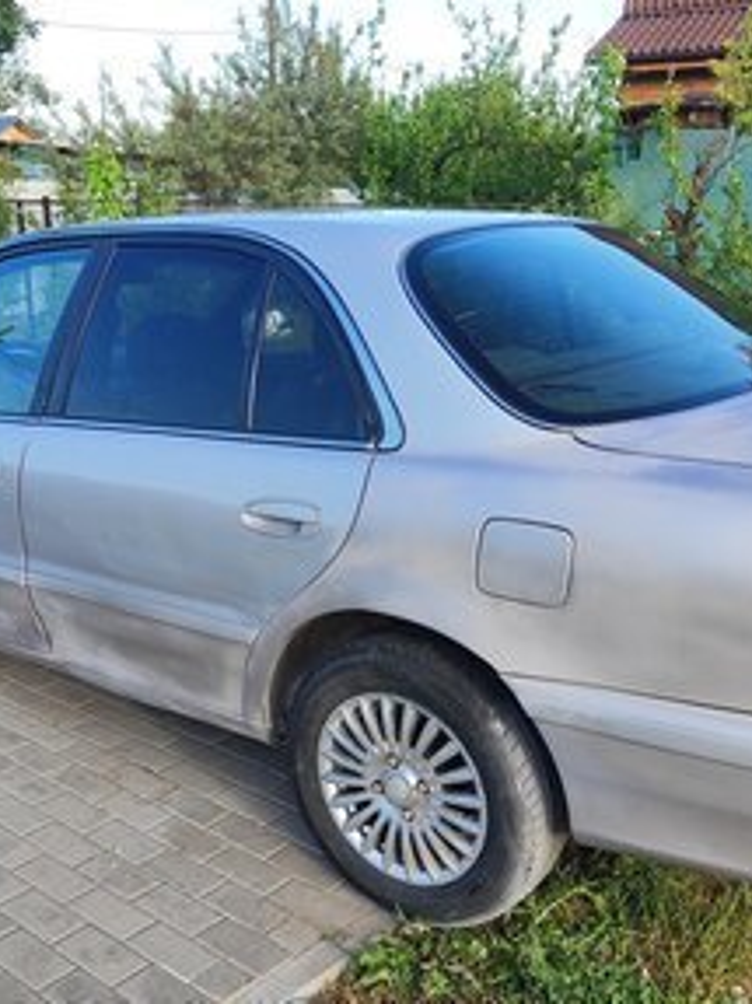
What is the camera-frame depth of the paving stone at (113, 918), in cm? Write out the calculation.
Opposite edges: (86, 898), (144, 929)
Real size across the line of sight ≈ 16.2 cm
Apparent size = √((144 - 86)² + (929 - 898)²) = 66 px
Focal length ≈ 1150 px
Depth = focal length × real size / apparent size = 1150 × 16.2 / 66 = 282.3 cm
